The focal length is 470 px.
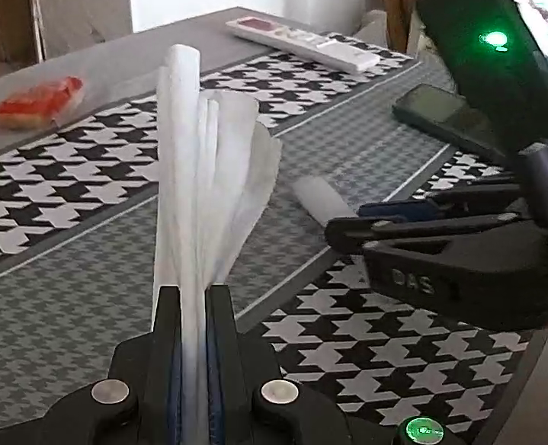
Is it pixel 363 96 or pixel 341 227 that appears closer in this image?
pixel 341 227

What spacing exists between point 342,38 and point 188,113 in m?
0.485

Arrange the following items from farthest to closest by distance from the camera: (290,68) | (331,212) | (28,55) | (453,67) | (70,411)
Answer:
(28,55)
(290,68)
(331,212)
(453,67)
(70,411)

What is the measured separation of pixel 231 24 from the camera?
20.86 inches

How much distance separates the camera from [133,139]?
34.2cm

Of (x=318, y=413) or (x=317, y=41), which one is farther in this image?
(x=317, y=41)

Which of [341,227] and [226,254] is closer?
[226,254]

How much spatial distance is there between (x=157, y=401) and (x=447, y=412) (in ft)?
0.518

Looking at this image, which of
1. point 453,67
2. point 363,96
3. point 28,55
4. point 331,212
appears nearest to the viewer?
point 453,67

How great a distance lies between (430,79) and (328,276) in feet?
1.048

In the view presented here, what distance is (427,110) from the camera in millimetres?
383

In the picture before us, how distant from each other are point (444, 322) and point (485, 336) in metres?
0.024

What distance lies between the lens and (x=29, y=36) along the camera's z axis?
2323 mm

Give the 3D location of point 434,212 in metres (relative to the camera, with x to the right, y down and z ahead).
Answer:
(0.078, -0.004, 0.217)

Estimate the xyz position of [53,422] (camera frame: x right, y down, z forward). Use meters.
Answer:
(-0.035, 0.035, 0.068)

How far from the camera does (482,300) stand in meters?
0.126

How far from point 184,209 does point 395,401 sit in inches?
5.41

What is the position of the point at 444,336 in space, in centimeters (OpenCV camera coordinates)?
(8.7, 5.8, 22.2)

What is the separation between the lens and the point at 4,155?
1.037 feet

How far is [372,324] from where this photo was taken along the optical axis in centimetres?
22.7

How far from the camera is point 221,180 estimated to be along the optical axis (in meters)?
0.134

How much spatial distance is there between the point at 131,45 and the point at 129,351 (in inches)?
19.23

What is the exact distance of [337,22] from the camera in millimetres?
2093
